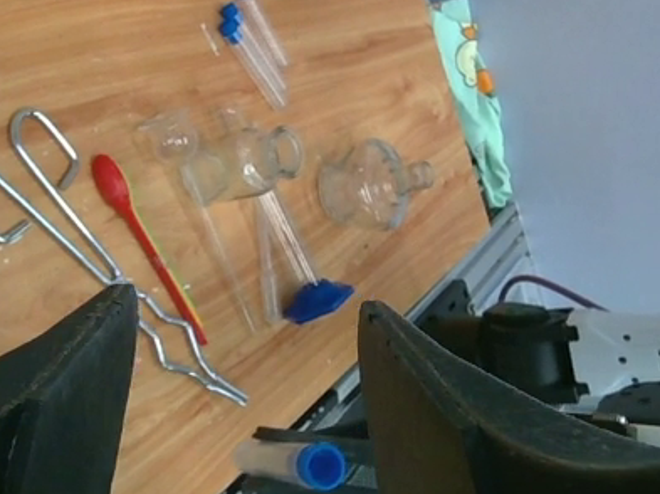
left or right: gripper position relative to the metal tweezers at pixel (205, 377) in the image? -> Right.
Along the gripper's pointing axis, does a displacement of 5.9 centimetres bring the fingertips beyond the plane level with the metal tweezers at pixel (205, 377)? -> No.
